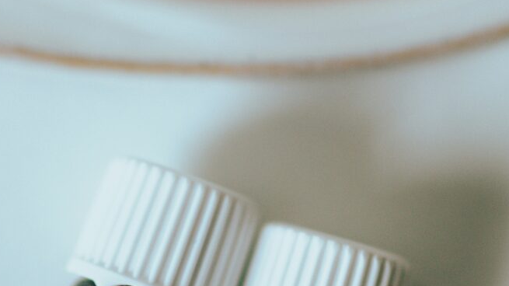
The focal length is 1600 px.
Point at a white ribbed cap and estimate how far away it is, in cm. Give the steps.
Position in the image: (167, 238)
Opposite edges: (89, 212), (245, 266)
Apparent span = √((245 − 89)² + (266 − 212)²) = 165 px
Real span ≈ 2.0 cm
Depth = focal length × real span ÷ apparent span = 1600 × 2.0 ÷ 165 = 19.4 cm
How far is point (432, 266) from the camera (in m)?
0.215
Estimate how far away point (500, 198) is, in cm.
21.5
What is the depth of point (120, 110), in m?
0.215
